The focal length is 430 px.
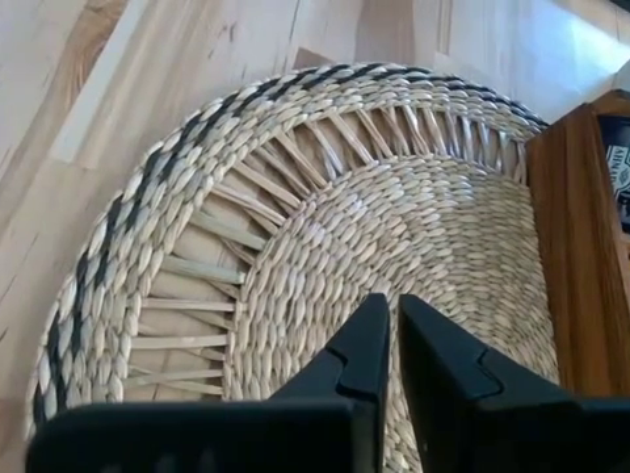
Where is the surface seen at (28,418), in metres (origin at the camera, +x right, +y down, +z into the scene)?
(-0.095, 0.061, 0.153)

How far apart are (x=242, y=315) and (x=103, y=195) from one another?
78 millimetres

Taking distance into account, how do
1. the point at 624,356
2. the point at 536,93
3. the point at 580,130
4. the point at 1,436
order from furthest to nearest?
the point at 536,93 > the point at 580,130 > the point at 624,356 > the point at 1,436

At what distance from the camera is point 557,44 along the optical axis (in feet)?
1.11

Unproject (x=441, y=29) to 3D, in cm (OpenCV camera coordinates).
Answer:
(8.9, -14.5, 29.6)

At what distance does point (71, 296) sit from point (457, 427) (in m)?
0.15

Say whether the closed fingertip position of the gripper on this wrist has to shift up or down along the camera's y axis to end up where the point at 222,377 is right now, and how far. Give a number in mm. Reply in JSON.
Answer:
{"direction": "down", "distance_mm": 37}

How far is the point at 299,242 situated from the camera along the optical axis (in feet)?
0.67

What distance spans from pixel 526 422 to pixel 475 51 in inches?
12.27

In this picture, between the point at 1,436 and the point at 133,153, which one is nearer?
the point at 1,436

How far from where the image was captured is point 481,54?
0.30 m

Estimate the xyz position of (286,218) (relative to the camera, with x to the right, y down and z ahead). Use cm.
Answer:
(-1.3, -0.8, 20.8)

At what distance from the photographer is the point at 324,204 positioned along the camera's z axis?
0.21 metres

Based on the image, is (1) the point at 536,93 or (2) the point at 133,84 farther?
(1) the point at 536,93

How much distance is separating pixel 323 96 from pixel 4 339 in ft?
0.58

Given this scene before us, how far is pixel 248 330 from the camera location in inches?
7.25

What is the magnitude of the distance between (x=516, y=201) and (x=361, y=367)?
0.737 feet

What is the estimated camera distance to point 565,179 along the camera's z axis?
0.790ft

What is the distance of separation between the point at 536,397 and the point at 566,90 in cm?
34.0

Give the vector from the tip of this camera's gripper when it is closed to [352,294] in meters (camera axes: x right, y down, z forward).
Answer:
(-0.004, 0.008, 0.096)

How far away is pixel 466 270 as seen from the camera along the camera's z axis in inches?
8.96

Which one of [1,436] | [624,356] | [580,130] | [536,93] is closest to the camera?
[1,436]

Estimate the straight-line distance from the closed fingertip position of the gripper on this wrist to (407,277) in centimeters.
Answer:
11.1

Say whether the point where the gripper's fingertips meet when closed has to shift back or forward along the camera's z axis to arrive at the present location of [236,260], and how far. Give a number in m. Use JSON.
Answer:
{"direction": "forward", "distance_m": 0.089}

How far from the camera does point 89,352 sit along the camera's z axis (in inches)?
6.51

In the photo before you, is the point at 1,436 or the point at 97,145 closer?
the point at 1,436

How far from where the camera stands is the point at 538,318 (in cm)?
23.1
